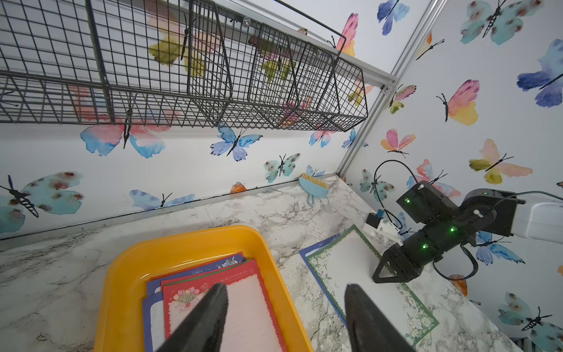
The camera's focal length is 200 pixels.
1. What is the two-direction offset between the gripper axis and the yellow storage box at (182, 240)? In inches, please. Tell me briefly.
Shift 7.2 in to the left and 6.4 in down.
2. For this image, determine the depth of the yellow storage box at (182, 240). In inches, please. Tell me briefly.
It's about 13.8 in away.
